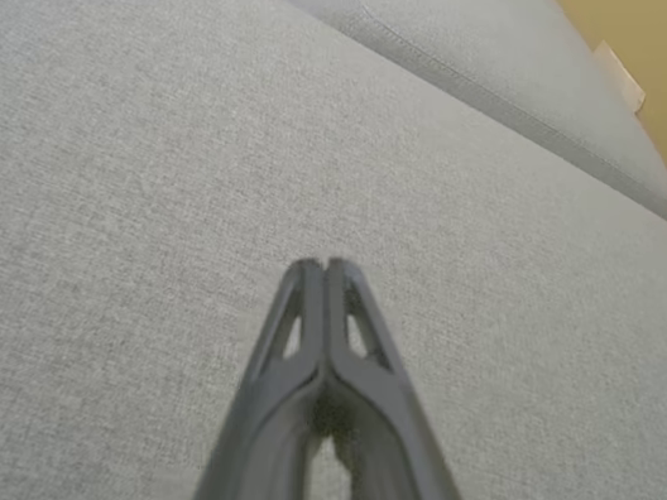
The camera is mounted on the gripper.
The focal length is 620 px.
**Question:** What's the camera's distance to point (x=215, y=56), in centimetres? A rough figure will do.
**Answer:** 32 cm

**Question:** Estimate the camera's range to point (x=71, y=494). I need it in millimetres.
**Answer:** 160 mm

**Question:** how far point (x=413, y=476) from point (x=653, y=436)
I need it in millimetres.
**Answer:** 284 mm

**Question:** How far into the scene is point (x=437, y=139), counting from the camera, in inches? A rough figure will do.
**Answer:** 15 in

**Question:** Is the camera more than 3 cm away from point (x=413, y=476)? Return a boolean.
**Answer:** true

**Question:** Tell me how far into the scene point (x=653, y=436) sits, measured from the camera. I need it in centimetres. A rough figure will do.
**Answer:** 30 cm

